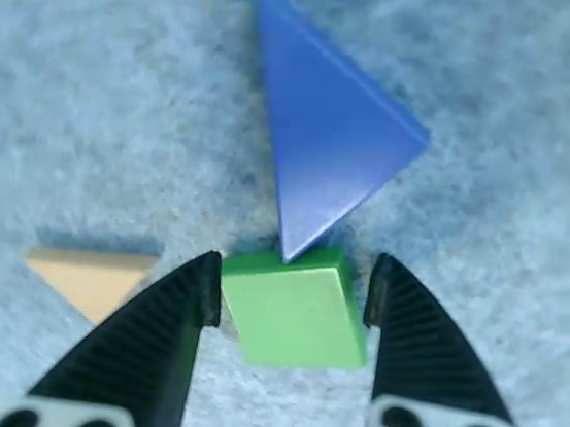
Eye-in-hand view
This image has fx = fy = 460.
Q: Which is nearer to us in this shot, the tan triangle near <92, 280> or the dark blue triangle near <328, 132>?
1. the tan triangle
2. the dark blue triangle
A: 2. the dark blue triangle
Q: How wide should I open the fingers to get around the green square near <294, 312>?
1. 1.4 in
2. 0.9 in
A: 1. 1.4 in
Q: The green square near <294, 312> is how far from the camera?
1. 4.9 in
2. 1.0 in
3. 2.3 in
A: 1. 4.9 in
